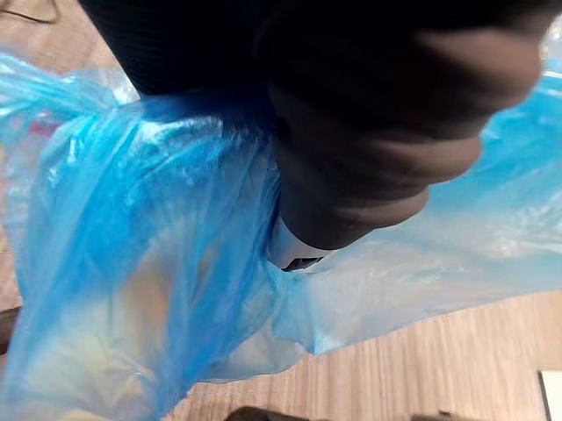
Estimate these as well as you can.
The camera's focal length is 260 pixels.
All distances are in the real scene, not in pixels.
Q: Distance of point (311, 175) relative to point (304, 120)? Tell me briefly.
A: Around 16 mm, point to point.
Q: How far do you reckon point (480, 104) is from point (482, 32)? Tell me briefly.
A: roughly 14 mm
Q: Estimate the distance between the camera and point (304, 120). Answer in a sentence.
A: It's about 62 mm away.
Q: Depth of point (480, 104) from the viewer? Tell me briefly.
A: Somewhere near 50 mm.
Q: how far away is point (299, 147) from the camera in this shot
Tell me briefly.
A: Approximately 70 mm.
